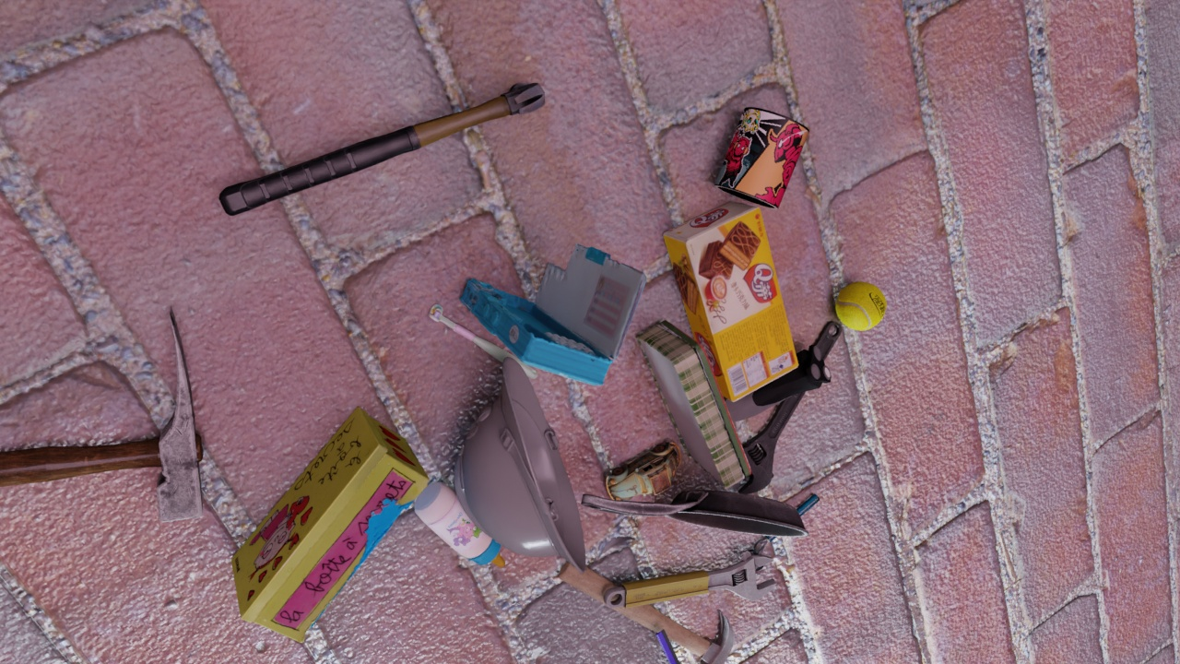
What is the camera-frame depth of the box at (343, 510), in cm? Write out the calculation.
Edge pixels: (398, 434), (248, 621)
True size across the view ≈ 25.6 cm
Size in pixels = √((398 - 248)² + (621 - 434)²) = 240 px
Focal length ≈ 850 px
Depth = focal length · true size / size in pixels = 850 · 25.6 / 240 = 90.7 cm
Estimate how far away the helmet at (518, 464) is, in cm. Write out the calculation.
Edge pixels: (509, 358), (581, 571)
True size across the view ≈ 25.6 cm
Size in pixels = √((581 - 509)² + (571 - 358)²) = 225 px
Depth = focal length · true size / size in pixels = 850 · 25.6 / 225 = 96.7 cm
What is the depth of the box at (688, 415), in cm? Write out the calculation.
Edge pixels: (661, 320), (733, 490)
True size across the view ≈ 23.0 cm
Size in pixels = √((733 - 661)² + (490 - 320)²) = 185 px
Depth = focal length · true size / size in pixels = 850 · 23.0 / 185 = 105.7 cm
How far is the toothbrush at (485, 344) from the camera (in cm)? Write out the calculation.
Edge pixels: (430, 308), (535, 377)
True size across the view ≈ 14.5 cm
Size in pixels = √((535 - 430)² + (377 - 308)²) = 126 px
Depth = focal length · true size / size in pixels = 850 · 14.5 / 126 = 97.8 cm
